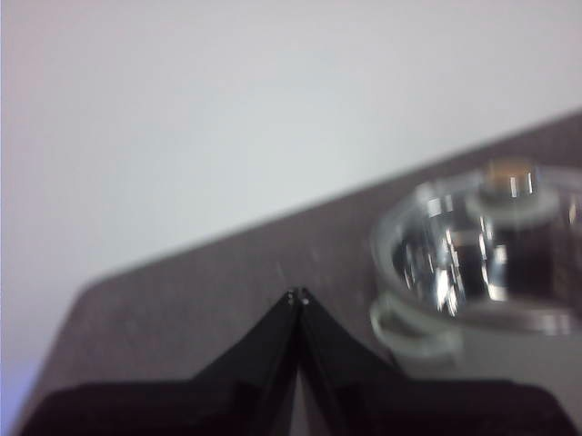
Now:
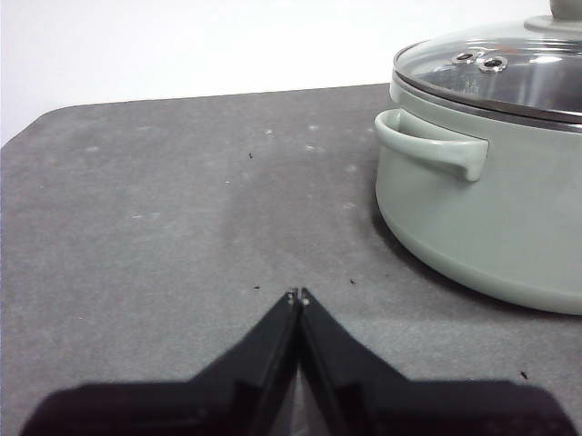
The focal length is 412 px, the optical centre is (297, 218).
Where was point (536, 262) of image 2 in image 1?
hidden
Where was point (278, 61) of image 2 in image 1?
[269, 190]
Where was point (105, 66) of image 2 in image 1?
[123, 238]
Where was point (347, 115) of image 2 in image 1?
[342, 232]
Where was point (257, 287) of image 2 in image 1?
out of view
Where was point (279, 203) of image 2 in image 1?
hidden
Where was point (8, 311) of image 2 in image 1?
out of view
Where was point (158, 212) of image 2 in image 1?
hidden
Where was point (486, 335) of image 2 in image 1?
out of view
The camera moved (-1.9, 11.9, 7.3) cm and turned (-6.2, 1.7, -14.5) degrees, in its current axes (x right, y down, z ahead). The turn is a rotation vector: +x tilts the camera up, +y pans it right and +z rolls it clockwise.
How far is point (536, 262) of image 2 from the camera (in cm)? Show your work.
Match in image 1: hidden, so can't triangulate
Estimated depth ≈ 23.7 cm
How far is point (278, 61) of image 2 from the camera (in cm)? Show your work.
Match in image 1: (269, 190)
Lens distortion: small
Corrected for the turn = (269, 190) rotated by (6.2, -1.7, 14.5) degrees = (270, 137)
Parallax in y = 137 - 61 = 76 px
Pixels from centre = 137 - 218 = -81 px
Depth = (focal length * move down - pixels from centre * move ahead) / parallax = (412 * 11.9 - (-81) * 7.3) / 76 = (4902.8 - (-591.3)) / 76 = 5494.1 / 76 = 72.3 cm
